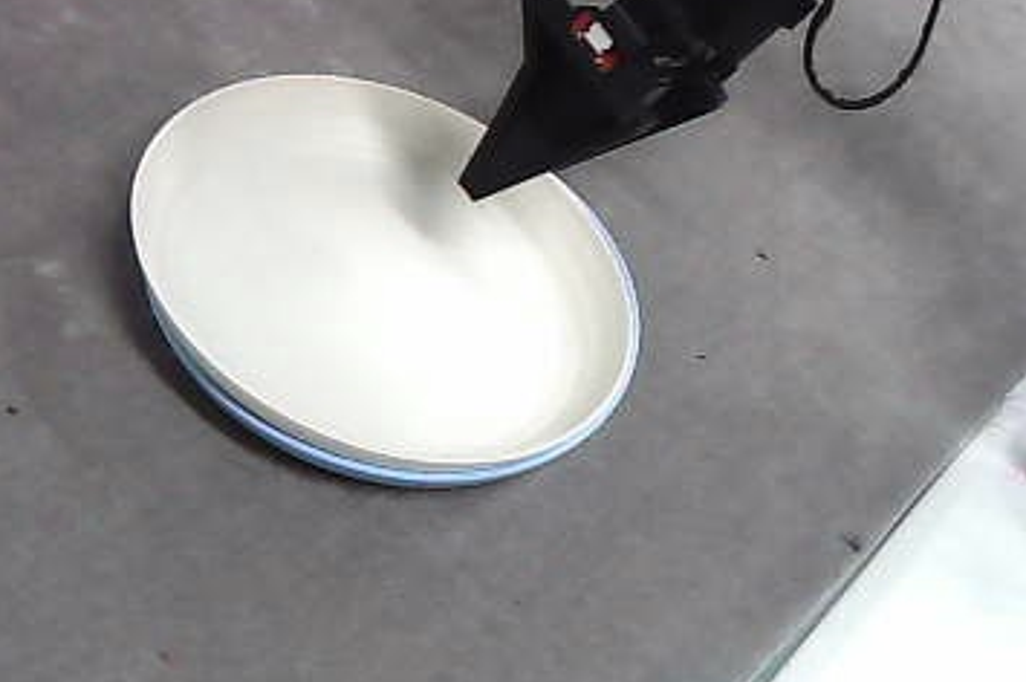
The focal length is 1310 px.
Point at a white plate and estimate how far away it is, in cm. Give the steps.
Location: (400, 322)
Edge pixels: (142, 158), (621, 397)
Apparent size = sqrt((621 - 142)^2 + (397 - 158)^2) = 535 px
Actual size: about 21.0 cm
Depth = focal length * actual size / apparent size = 1310 * 21.0 / 535 = 51.4 cm
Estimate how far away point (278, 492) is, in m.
0.483
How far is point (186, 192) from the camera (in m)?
0.528
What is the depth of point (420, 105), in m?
0.586
